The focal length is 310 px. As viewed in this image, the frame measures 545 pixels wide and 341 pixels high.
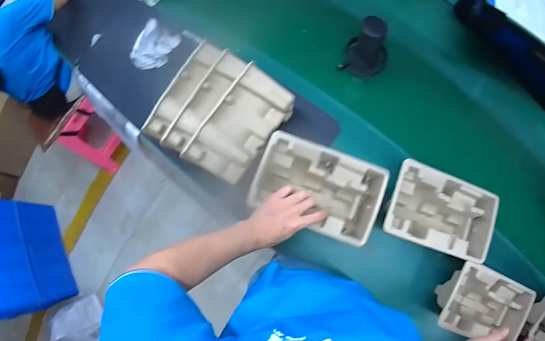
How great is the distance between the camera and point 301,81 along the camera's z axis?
722 mm

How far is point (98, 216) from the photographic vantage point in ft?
4.956

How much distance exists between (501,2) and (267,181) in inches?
34.16

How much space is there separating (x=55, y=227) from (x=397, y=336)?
190.3 cm

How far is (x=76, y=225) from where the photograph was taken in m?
1.505

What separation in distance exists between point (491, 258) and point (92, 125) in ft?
6.694

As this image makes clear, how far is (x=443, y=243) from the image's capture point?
49.0 cm

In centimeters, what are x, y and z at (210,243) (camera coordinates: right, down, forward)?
(-9.1, 10.5, 42.8)

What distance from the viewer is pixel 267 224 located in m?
0.495

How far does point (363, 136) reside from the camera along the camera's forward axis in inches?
26.64

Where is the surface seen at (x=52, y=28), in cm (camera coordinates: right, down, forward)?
(-85.6, -54.7, 84.2)

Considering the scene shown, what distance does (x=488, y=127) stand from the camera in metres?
0.663

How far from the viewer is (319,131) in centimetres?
67.3

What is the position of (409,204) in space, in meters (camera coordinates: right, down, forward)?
(0.290, 0.071, 0.601)

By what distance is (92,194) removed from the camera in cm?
151.8

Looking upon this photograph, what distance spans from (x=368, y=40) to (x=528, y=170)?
0.568 m
